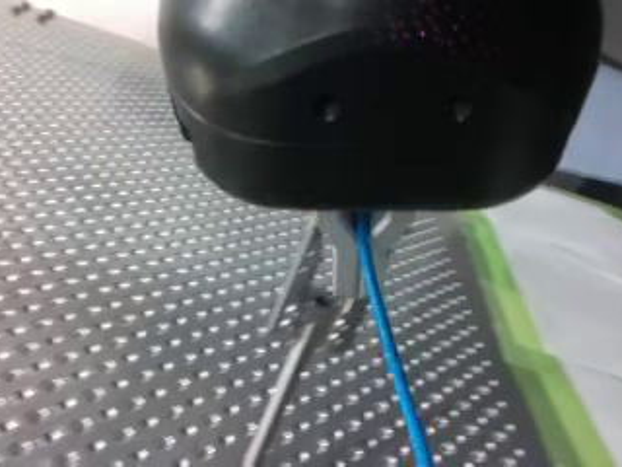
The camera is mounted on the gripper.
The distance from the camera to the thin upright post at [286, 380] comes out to 0.237 m.
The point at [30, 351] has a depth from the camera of 0.311 m.
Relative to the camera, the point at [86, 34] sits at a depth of 0.744 m.
